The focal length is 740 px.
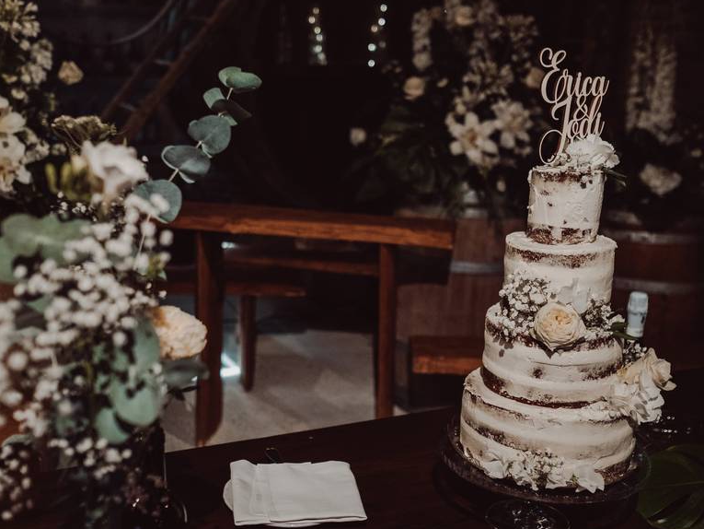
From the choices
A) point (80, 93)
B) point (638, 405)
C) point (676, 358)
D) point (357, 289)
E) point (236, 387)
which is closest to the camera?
point (638, 405)

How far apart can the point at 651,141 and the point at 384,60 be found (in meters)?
2.47

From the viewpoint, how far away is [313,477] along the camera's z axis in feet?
5.35

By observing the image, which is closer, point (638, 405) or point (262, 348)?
point (638, 405)

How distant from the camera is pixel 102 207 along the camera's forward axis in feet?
3.13

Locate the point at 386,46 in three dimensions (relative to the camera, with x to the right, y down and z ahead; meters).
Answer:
(0.25, -1.63, 5.61)

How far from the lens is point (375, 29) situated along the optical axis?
560 centimetres

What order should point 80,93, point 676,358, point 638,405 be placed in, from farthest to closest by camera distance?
point 80,93
point 676,358
point 638,405

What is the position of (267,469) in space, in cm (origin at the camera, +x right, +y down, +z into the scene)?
(-19, 46, 165)

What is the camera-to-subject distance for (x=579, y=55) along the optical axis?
5.22 meters

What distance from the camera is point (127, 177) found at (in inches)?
35.7

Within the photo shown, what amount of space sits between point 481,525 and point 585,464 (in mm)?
247

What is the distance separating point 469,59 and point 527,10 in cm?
184

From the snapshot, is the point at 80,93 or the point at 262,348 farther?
the point at 80,93

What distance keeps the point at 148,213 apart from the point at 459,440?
963mm

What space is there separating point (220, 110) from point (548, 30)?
4701 mm

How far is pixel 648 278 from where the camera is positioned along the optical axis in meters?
3.49

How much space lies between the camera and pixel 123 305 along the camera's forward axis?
3.03 ft

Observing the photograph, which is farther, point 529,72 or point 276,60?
point 276,60

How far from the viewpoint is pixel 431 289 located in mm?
3550

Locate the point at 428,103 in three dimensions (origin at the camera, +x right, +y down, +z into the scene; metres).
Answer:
(0.38, -0.79, 3.69)

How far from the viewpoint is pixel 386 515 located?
155cm

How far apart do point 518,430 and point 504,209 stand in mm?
2049
